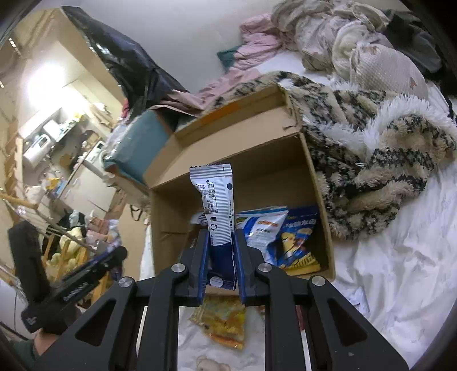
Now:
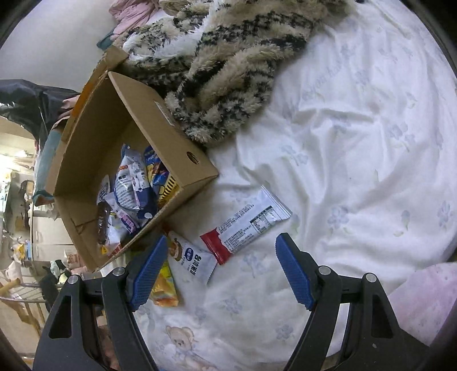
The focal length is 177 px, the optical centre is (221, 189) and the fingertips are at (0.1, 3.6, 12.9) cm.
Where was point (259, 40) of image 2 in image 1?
[402, 173]
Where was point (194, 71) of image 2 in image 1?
[362, 182]
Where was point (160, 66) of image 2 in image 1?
[324, 145]
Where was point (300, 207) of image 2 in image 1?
[374, 310]
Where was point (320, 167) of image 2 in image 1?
[397, 288]
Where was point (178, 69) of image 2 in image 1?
[337, 156]
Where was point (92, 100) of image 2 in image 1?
[268, 145]
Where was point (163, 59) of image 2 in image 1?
[328, 139]
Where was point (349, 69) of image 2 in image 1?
[440, 221]
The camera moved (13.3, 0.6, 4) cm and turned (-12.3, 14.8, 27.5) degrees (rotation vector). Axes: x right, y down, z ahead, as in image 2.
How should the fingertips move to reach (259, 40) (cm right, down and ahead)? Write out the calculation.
Same point in image 1: (402, 173)
Lens distortion: too large to triangulate
Estimated depth ≈ 14.9 cm
Right of the camera ≈ 4.5 cm
Down from the camera ≈ -17.6 cm
From the fingertips = (right, down, depth) − fingertips = (4.5, -17.6, 14.9) − (0.1, 3.6, 12.9) = (4.4, -21.2, 2.0) cm
Would the fingertips close on that exact spot? no
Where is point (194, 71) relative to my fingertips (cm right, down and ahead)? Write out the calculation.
Same point in image 1: (362, 182)
Lens distortion: too large to triangulate
Estimated depth ≈ 16.1 cm
Right of the camera ≈ -3.0 cm
Down from the camera ≈ -13.1 cm
From the fingertips = (right, down, depth) − fingertips = (-3.0, -13.1, 16.1) − (0.1, 3.6, 12.9) = (-3.1, -16.7, 3.2) cm
Would the fingertips close on that exact spot? no
